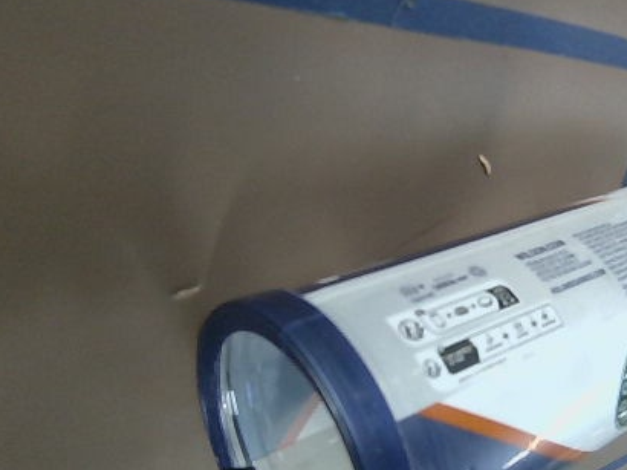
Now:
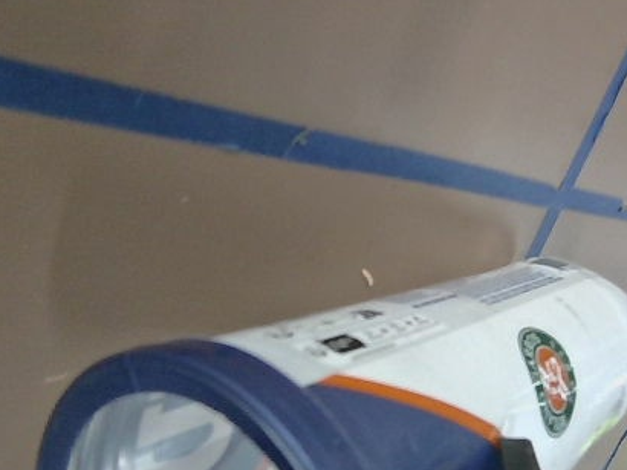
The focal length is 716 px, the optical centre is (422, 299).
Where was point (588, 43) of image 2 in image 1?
out of view
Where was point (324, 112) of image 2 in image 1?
out of view
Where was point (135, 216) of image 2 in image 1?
[249, 103]
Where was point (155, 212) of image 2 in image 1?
[268, 97]
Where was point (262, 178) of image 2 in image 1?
[372, 52]
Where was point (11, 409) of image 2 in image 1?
[149, 330]
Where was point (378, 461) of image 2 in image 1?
moved
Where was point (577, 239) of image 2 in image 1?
out of view
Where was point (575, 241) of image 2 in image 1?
out of view
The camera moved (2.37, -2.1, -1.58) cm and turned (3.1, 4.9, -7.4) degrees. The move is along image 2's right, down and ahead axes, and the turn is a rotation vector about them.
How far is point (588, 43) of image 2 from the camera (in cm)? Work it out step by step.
In image 1: out of view, so can't triangulate
Depth by eye ~ 26.1 cm
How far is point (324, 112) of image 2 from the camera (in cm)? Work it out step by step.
In image 1: out of view, so can't triangulate
Depth by eye ~ 20.0 cm
